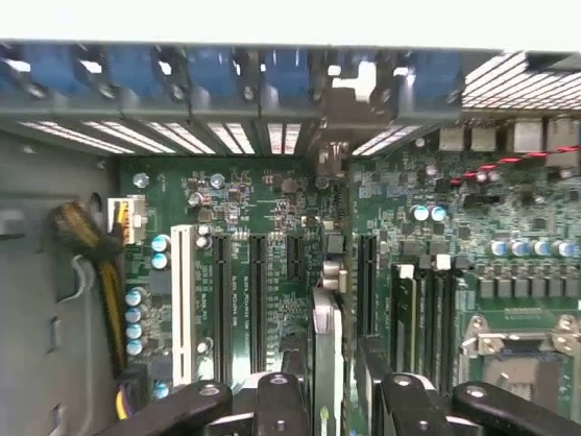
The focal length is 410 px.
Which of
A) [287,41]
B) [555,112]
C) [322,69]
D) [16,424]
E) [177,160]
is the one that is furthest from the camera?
[177,160]

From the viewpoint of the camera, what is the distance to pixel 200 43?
8.2cm

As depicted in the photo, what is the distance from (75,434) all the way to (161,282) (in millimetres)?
80

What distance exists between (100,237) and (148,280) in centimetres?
6.7

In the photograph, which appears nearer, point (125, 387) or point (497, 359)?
point (125, 387)

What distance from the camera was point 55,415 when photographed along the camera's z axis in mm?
175

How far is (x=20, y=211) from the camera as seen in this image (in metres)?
0.153

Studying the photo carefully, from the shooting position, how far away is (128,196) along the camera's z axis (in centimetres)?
22.9

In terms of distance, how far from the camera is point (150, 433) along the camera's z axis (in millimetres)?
81

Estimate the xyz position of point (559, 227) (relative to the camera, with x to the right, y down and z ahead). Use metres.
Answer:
(0.160, 0.006, 0.235)

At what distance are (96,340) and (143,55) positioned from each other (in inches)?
6.34

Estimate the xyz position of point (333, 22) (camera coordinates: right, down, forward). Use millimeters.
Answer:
(9, -39, 81)

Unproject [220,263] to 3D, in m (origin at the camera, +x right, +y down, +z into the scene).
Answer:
(-0.038, 0.025, 0.226)

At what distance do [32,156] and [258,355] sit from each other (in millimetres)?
148

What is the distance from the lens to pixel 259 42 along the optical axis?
0.265 ft

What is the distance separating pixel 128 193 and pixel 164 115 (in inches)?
4.66

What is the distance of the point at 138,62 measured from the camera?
4.22 inches

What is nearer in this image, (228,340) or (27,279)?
(27,279)

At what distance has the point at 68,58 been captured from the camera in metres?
0.107

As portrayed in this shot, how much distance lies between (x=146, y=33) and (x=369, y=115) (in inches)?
2.76

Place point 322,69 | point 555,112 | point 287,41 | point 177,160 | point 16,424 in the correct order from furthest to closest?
point 177,160 → point 555,112 → point 16,424 → point 322,69 → point 287,41

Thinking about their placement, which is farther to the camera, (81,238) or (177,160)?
(177,160)

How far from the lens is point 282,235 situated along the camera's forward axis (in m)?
0.232
